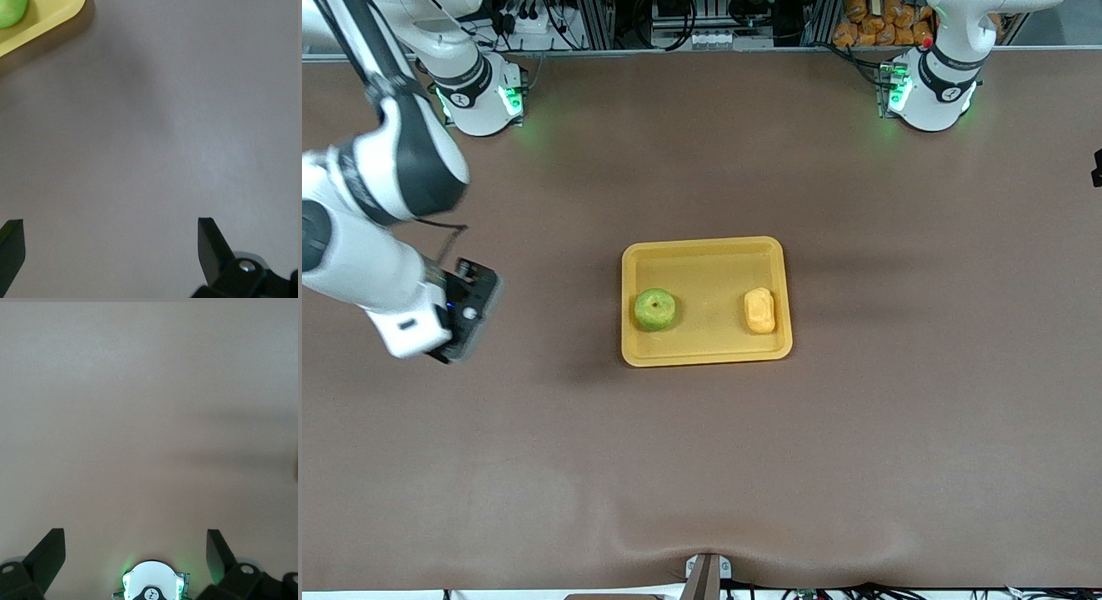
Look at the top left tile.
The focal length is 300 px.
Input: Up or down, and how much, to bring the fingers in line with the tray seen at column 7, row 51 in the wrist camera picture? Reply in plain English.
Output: I'd say 11.7 cm up.
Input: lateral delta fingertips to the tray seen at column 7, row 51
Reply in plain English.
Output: 14.4 cm to the left to line up with the tray seen at column 7, row 51.
